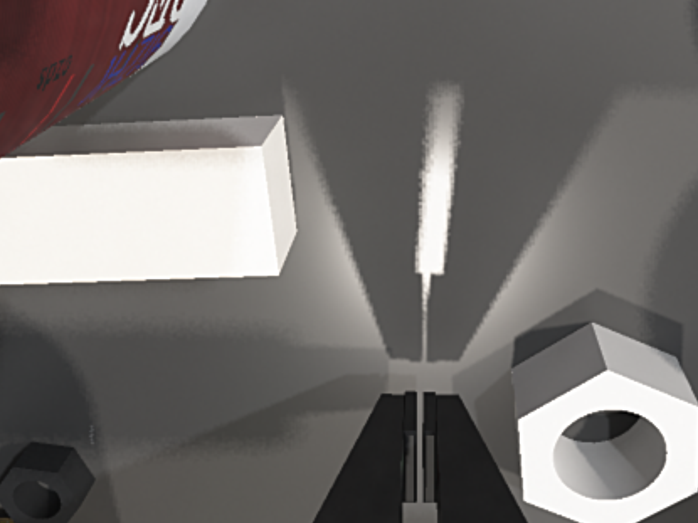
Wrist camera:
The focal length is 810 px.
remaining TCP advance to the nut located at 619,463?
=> 0.4 inches
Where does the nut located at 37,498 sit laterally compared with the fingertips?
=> 3.3 inches to the left
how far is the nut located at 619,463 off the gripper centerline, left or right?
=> 1.6 inches to the right
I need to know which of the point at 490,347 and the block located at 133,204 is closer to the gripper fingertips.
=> the point at 490,347
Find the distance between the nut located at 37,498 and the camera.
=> 7.0 inches
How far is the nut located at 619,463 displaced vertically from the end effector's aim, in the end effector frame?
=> 0.6 inches down
